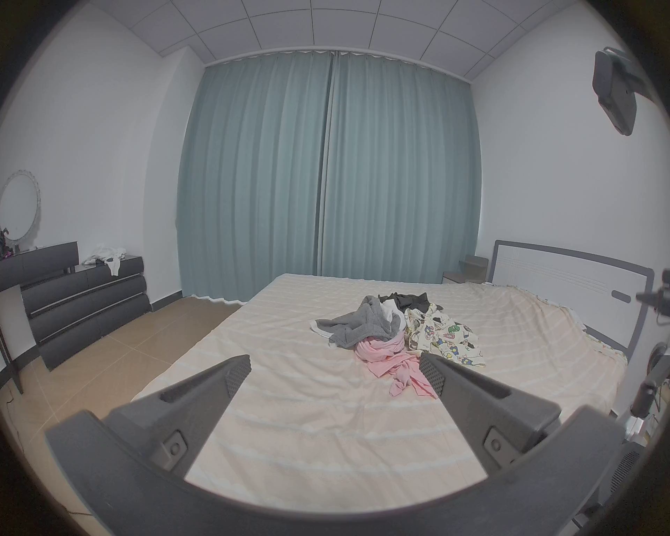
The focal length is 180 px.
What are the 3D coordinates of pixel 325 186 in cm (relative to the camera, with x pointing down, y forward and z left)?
(-73.0, 154.0, 7.4)

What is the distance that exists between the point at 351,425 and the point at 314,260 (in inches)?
56.90

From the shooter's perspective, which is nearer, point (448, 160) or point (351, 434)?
point (351, 434)

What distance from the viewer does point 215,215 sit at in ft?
5.18

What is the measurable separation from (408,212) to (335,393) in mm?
1638

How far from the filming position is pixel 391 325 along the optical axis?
0.55 metres

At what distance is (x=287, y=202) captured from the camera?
61.65 inches

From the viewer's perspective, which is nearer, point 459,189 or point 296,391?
point 296,391

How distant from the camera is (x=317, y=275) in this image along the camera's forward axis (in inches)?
65.41

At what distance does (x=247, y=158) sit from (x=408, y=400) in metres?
2.04

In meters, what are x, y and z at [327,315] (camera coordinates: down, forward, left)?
(0.213, 0.789, 0.029)

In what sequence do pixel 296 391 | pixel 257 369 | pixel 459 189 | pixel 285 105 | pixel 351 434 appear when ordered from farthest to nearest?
pixel 459 189, pixel 285 105, pixel 257 369, pixel 296 391, pixel 351 434

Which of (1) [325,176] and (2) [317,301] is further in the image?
(1) [325,176]

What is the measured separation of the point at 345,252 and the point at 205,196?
5.049ft

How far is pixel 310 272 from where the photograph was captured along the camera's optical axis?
1687 mm

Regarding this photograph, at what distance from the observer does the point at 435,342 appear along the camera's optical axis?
57.9cm

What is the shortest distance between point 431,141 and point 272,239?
1.88m

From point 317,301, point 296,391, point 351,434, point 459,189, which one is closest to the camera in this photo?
point 351,434

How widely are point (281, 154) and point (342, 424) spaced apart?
6.166 ft

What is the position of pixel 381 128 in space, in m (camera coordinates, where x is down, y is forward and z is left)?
(-1.337, 1.443, -0.461)

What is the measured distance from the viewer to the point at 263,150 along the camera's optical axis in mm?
1461

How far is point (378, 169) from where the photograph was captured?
1.52 m

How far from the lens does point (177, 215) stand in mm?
1548
